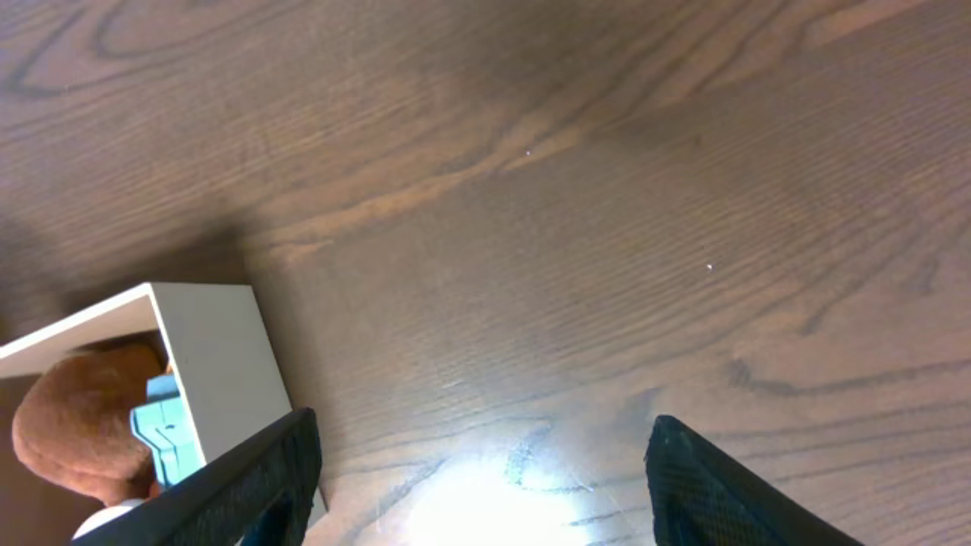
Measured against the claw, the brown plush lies left.
